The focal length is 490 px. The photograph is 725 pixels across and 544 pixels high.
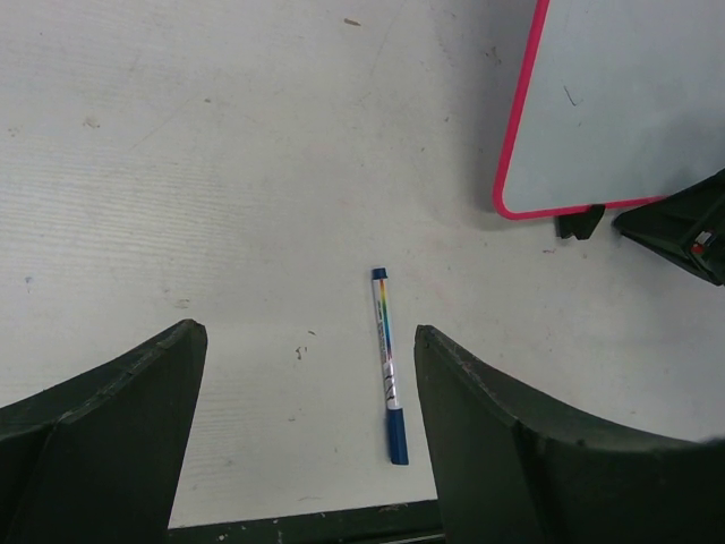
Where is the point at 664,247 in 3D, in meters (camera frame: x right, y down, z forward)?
(0.241, -0.019, 0.411)

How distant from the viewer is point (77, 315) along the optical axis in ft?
0.891

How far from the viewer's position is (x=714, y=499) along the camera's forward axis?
0.040 m

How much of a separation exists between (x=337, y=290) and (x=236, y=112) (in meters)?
0.136

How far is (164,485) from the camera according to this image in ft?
0.367

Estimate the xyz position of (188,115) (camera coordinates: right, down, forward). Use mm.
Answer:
(-110, -99, 302)

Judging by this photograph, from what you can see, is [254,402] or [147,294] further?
[254,402]

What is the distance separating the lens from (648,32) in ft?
1.154

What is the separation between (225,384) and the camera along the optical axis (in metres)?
0.306

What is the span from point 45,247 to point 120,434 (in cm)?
22.8

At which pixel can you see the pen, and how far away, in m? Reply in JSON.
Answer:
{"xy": [387, 363], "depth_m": 0.352}

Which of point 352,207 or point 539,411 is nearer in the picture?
point 539,411

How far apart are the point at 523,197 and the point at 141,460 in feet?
1.041

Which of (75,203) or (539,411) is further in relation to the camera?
(75,203)

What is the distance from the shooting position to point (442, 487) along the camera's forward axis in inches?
4.51

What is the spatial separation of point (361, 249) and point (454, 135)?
4.75 inches

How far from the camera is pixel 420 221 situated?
0.371m

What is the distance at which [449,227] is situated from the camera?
38.1 centimetres
